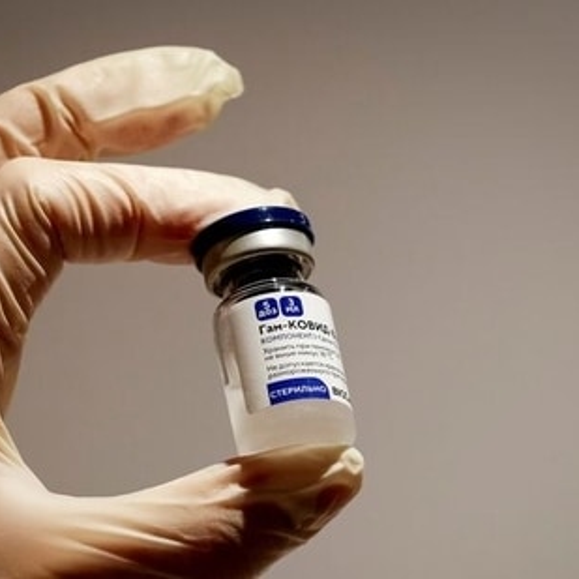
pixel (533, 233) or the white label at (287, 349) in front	white label at (287, 349)
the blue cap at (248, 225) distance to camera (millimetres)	295
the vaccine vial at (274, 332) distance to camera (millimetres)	282
